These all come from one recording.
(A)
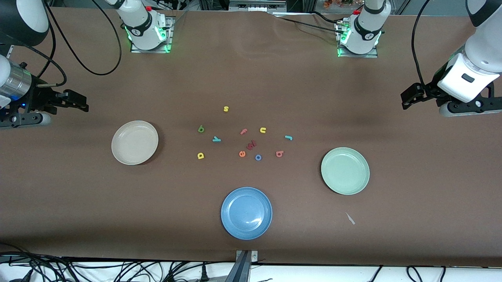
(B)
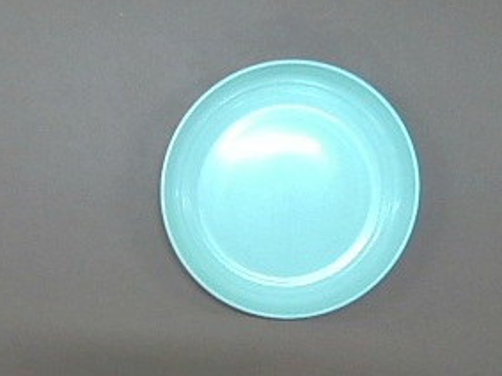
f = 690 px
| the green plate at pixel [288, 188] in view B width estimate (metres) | 0.199 |
